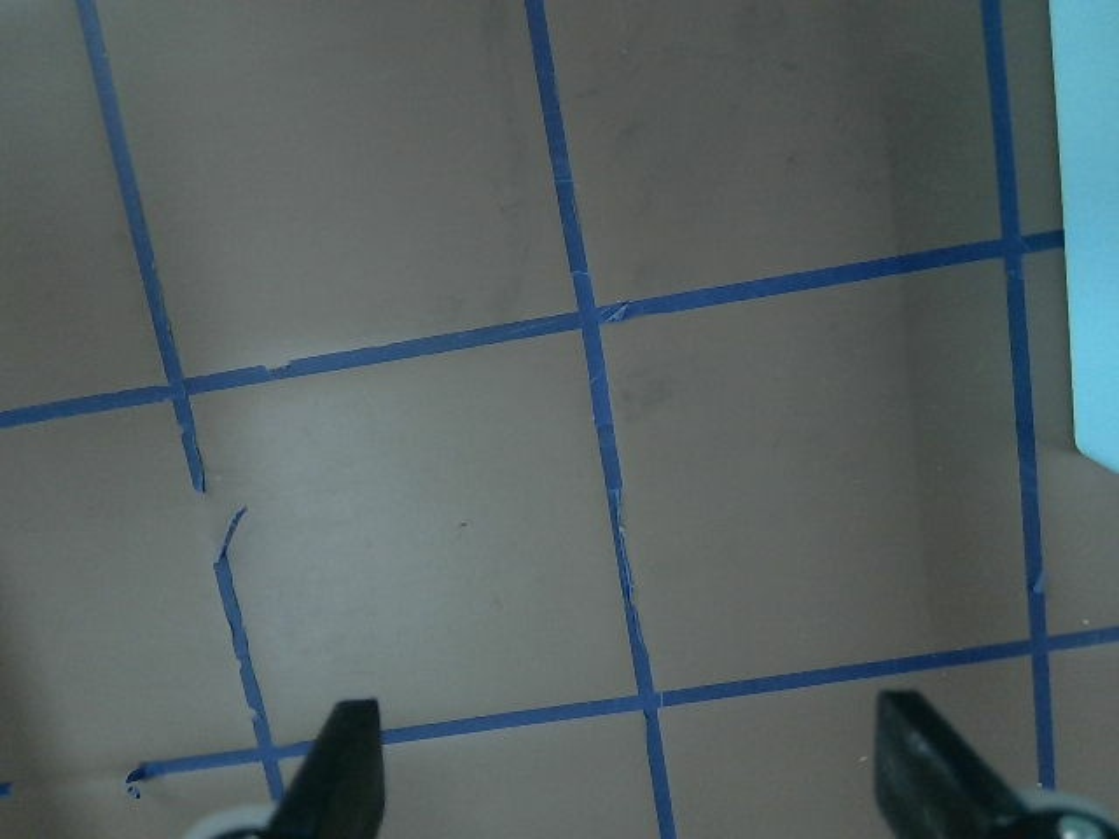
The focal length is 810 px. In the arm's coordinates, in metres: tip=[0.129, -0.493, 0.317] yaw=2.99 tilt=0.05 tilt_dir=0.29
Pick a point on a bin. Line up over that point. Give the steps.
Bin: at (1095, 208)
Where the gripper would land: (611, 456)
Gap right in the picture ≈ 0.248 m
Gap up in the picture ≈ 0.132 m
Picture right, in the arm's axes = (cos(yaw), sin(yaw)) = (cos(2.99), sin(2.99)) = (-0.989, 0.151)
Picture up, in the arm's axes = (-sin(yaw), cos(yaw)) = (-0.151, -0.989)
Move = gap right × picture right + gap up × picture up = 0.248 × (-0.989, 0.151) + 0.132 × (-0.151, -0.989) = (-0.265, -0.093) m
Target = tip + move = (0.129, -0.493) + (-0.265, -0.093) = (-0.136, -0.586) m
Distance to move = √((-0.265)² + (-0.093)²) = 0.281 m
Already lined up (within 0.02 m)? 0.281 ≥ 0.02, so no
